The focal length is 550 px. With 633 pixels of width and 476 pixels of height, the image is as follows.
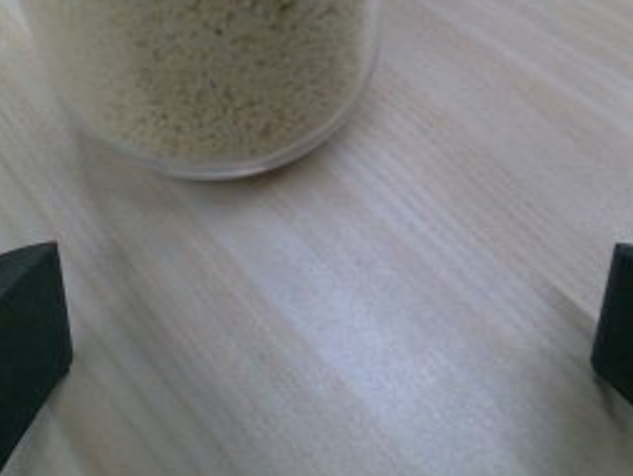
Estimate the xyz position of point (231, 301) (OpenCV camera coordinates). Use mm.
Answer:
(-14, 11, 91)

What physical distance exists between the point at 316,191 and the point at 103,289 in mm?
42

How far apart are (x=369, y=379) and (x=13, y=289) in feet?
0.174

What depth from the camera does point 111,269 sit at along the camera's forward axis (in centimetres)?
9.2

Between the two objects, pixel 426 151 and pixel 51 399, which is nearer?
pixel 51 399

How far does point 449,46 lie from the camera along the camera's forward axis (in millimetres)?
121

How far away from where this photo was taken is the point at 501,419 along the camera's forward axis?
85mm

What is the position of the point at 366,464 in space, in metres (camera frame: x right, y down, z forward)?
(0.007, 0.033, 0.081)

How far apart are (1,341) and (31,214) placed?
43 millimetres

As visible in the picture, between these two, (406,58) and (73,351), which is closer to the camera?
(73,351)

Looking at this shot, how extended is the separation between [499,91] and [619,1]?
0.044 metres

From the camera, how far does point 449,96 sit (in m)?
0.114

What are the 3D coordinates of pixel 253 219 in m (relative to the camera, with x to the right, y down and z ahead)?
(-0.011, -0.003, 0.099)

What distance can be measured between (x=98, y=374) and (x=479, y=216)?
71 mm

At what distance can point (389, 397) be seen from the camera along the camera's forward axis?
0.281 ft

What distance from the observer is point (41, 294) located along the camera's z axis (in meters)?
0.069

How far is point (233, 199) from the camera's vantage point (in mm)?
100

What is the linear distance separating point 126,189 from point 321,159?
38 millimetres

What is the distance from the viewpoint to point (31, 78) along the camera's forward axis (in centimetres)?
11.1

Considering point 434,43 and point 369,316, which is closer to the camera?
point 369,316

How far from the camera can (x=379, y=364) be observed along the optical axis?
0.289 ft
